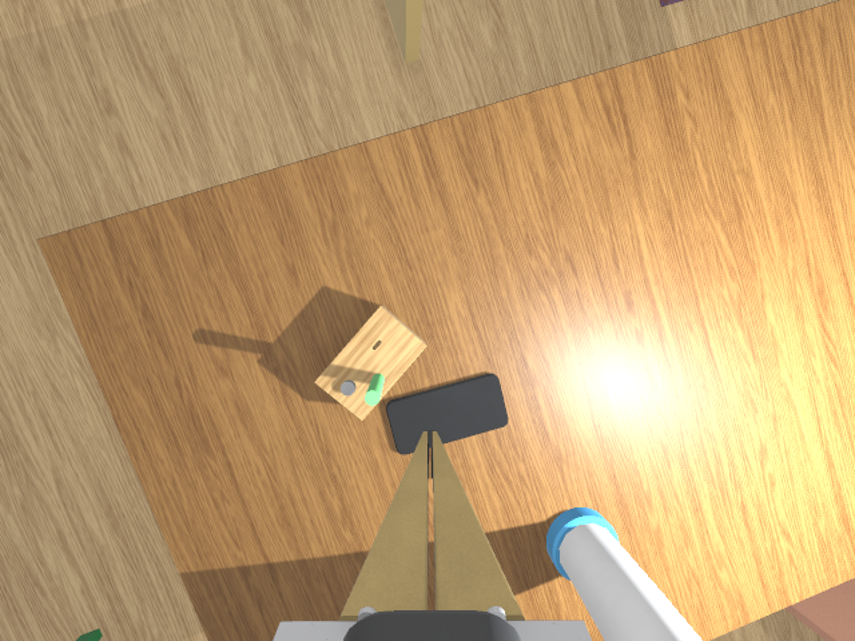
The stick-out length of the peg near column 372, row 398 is 7 cm.
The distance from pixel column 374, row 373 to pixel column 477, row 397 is 13 cm.
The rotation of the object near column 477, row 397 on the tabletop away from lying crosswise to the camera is 14°.
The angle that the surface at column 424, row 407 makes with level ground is 0°.
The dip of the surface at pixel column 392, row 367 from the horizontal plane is 0°.
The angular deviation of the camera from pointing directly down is 6°.
